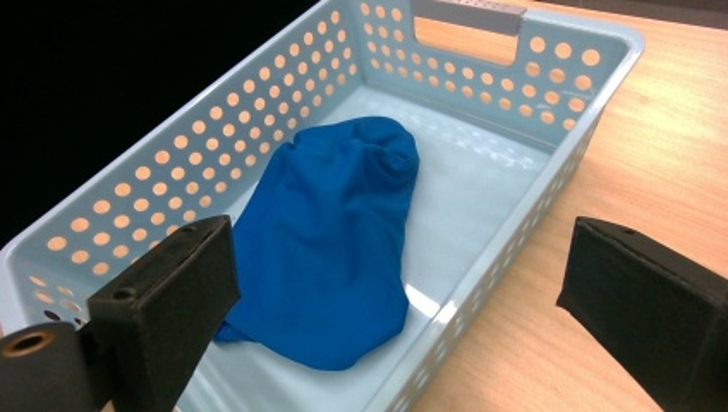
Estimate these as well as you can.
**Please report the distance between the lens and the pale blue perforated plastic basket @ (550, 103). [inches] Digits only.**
9.2

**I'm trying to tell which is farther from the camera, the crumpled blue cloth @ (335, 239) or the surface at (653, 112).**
surface at (653, 112)

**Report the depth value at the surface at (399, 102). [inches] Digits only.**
12.4

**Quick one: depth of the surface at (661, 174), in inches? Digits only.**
8.8

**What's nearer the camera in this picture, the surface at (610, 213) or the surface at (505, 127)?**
surface at (610, 213)

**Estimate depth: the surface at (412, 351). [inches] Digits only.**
4.7

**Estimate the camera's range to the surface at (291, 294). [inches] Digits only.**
8.1

